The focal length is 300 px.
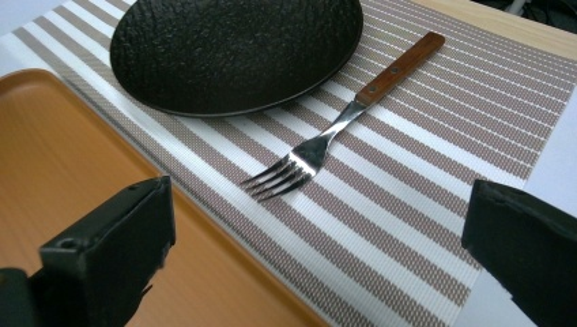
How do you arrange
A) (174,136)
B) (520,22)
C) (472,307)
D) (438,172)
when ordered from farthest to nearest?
(520,22) → (174,136) → (438,172) → (472,307)

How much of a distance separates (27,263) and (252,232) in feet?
0.439

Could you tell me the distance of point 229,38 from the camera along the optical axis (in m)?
0.257

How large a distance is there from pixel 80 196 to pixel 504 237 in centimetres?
22.6

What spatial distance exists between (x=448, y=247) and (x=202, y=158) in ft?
0.535

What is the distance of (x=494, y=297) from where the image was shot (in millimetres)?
151

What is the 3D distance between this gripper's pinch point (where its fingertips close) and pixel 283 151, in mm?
94

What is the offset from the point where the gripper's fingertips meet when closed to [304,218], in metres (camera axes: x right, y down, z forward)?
(0.001, 0.027, 0.067)

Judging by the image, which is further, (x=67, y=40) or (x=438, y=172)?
(x=67, y=40)

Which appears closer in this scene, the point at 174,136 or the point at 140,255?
the point at 140,255

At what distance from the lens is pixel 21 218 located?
0.190 metres

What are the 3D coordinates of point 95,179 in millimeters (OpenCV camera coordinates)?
(-131, 11, 200)

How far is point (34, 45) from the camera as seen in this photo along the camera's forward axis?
28.8 cm

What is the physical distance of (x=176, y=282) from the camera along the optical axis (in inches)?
6.36

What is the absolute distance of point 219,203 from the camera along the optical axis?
18.7cm

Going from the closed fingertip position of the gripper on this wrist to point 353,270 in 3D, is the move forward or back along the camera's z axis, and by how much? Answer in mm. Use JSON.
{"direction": "forward", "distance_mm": 50}

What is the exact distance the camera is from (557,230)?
0.062 meters

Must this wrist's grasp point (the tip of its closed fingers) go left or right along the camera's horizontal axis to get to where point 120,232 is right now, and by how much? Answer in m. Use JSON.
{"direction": "left", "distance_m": 0.045}

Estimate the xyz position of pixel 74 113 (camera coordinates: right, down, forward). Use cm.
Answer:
(-17.0, -3.9, 23.3)

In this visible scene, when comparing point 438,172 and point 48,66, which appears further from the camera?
point 48,66

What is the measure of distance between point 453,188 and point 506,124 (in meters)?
0.068

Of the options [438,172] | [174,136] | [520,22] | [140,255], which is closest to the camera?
[140,255]

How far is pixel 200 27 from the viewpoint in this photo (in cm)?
26.8

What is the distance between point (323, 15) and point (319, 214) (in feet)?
0.571

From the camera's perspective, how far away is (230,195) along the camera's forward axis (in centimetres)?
19.0

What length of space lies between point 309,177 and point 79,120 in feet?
0.607

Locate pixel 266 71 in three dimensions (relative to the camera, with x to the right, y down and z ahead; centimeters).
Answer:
(-1.7, -7.1, 22.9)
